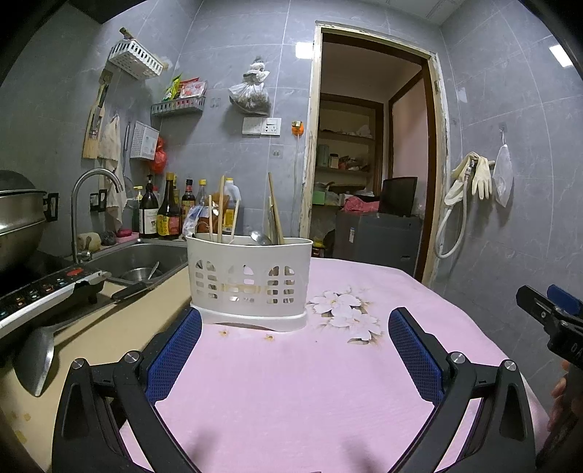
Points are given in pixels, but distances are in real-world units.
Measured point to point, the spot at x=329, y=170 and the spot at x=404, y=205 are 96.1 cm apart.
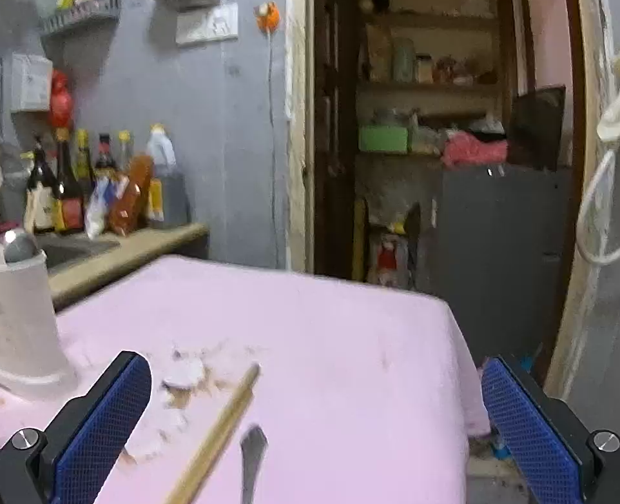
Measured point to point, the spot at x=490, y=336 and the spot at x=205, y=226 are 99.7 cm apart.
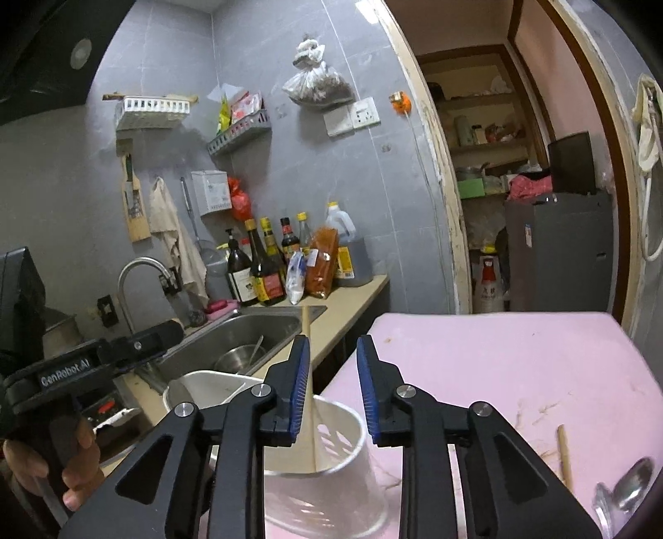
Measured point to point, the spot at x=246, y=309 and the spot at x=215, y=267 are 18.6 cm apart.
